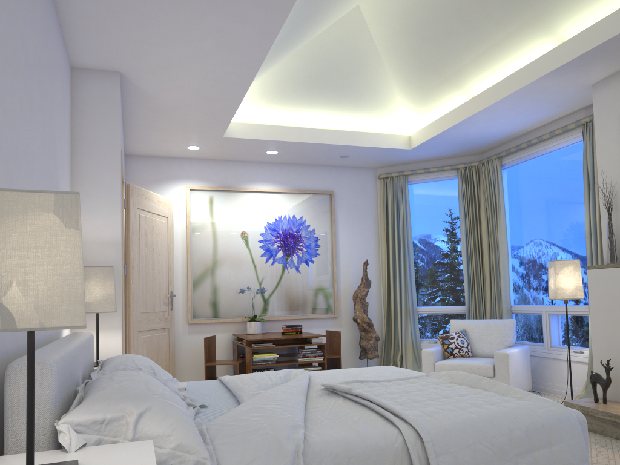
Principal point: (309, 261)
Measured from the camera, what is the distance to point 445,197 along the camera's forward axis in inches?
243

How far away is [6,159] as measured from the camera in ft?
5.45

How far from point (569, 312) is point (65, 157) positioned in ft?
13.9

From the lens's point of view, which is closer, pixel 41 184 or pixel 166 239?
pixel 41 184

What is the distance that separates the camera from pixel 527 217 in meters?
5.39

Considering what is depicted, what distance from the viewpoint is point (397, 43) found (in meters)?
4.69

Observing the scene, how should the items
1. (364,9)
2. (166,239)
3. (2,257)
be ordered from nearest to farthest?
(2,257) → (364,9) → (166,239)

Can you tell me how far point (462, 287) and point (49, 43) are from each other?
477 cm

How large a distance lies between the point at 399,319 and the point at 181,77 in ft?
12.0

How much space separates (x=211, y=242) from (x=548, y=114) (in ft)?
11.5

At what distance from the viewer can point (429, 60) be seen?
468 centimetres

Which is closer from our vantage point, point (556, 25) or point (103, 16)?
point (103, 16)

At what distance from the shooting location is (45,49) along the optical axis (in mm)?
2429

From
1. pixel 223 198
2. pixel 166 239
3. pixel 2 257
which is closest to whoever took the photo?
pixel 2 257

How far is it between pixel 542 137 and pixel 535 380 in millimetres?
2308

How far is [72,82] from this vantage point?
3.48 m

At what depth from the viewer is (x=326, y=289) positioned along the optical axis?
6141mm

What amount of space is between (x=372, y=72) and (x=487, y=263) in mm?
2339

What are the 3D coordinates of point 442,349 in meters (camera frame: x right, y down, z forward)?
(1.25, 0.84, 5.07)

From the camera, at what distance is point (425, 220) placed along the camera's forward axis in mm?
6265

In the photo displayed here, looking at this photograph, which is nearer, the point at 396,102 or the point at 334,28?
the point at 334,28

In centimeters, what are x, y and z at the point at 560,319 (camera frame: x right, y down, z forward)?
(229, 53, 489)

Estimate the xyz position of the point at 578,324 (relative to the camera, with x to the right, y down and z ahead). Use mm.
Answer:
(2356, 552, 4703)
